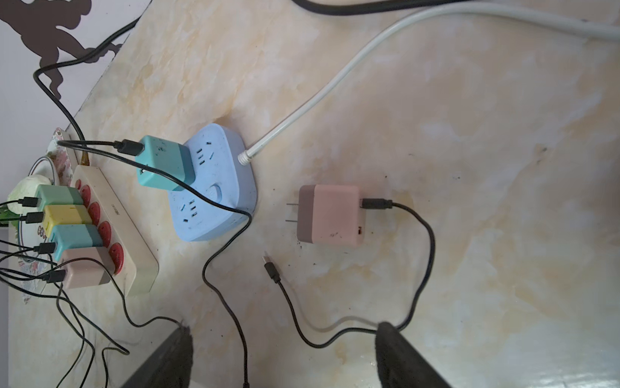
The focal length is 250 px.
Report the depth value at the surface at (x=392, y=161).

199 mm

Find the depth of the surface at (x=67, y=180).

452 mm

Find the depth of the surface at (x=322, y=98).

231 mm

